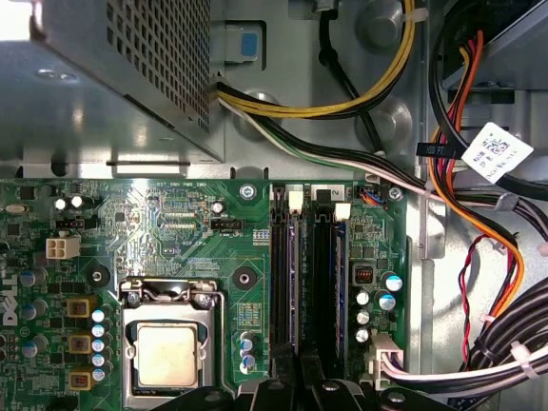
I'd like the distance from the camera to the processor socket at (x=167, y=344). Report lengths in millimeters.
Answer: roughly 183 millimeters
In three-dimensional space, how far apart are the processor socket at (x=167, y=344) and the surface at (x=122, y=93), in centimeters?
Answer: roughly 14.4 centimeters
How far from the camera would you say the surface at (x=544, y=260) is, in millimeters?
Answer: roughly 202 millimeters
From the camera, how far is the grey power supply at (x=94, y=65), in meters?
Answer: roughly 0.062 meters
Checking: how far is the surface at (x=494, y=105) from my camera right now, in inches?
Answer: roughly 7.5 inches
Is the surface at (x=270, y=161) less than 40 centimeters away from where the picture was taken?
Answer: yep
